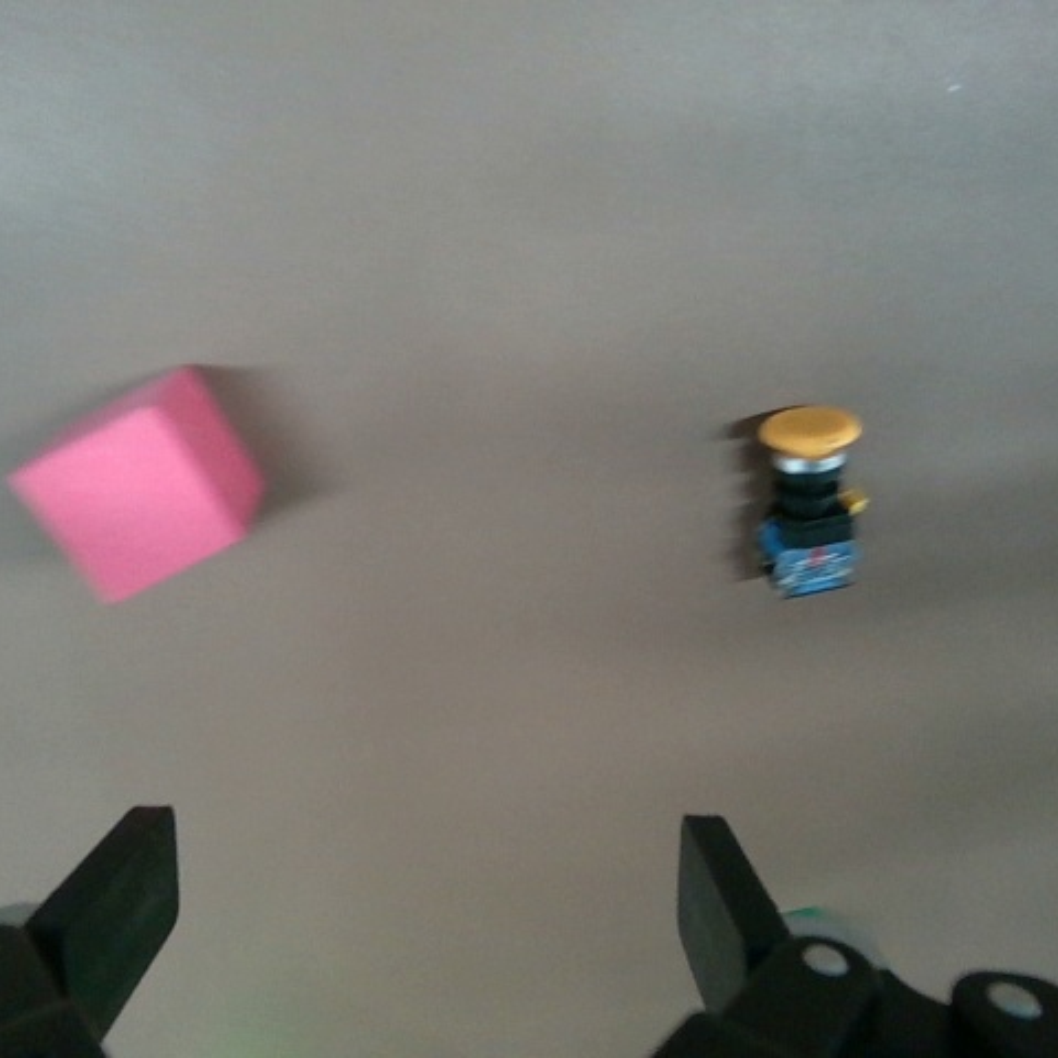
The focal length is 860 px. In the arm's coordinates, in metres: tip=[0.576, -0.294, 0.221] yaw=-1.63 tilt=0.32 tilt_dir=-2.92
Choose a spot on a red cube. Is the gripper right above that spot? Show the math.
Red cube: pixel (139, 483)
Spot straight below the gripper: (408, 477)
Error right in the picture ≈ -0.095 m
Error up in the picture ≈ 0.022 m
Picture right, in the arm's axes = (cos(yaw), sin(yaw)) = (cos(-1.63), sin(-1.63)) = (-0.059, -0.998)
Picture up, in the arm's axes = (-sin(yaw), cos(yaw)) = (0.998, -0.059)
Move = error right × picture right + error up × picture up = -0.095 × (-0.059, -0.998) + 0.022 × (0.998, -0.059) = (0.028, 0.094) m
New position = tip + move = (0.576, -0.294) + (0.028, 0.094) = (0.604, -0.200) m
Length of the move = √(0.028² + 0.094²) = 0.098 m
Lined up (within 0.02 m)? 0.098 ≥ 0.02, so no
